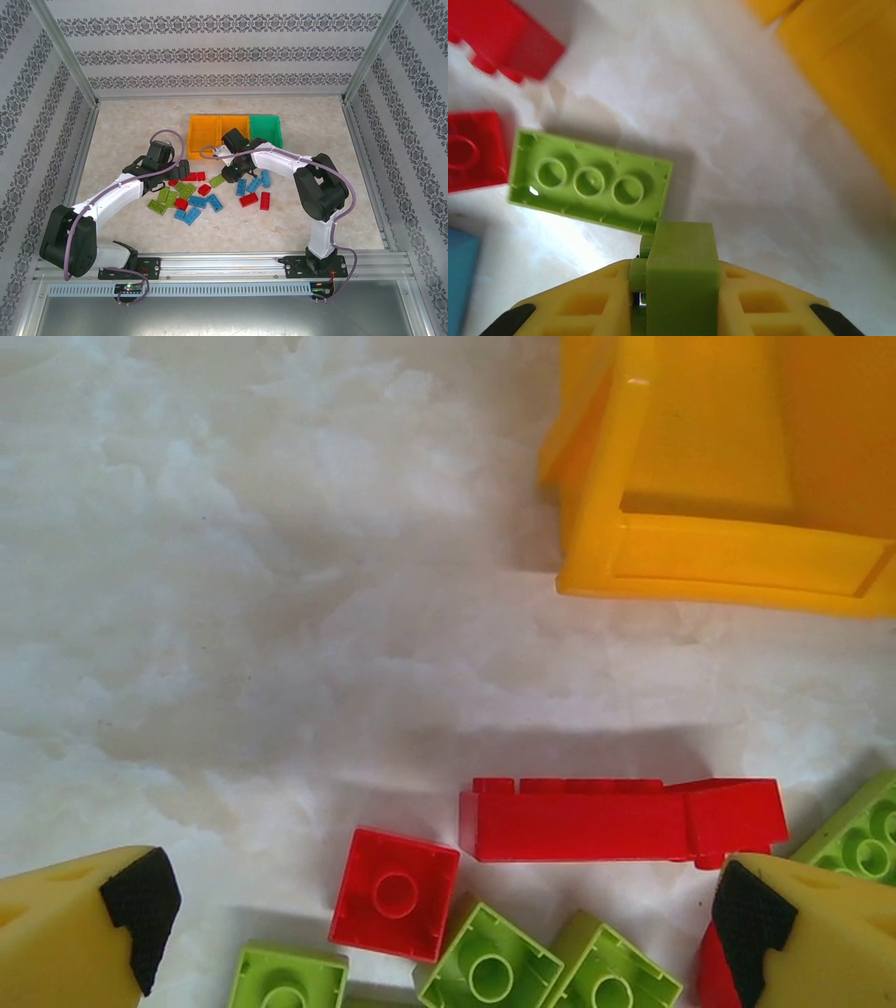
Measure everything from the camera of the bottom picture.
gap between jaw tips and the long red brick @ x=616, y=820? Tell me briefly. The gap is 86 mm.
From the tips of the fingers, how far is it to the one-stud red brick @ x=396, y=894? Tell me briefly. My estimate: 73 mm.
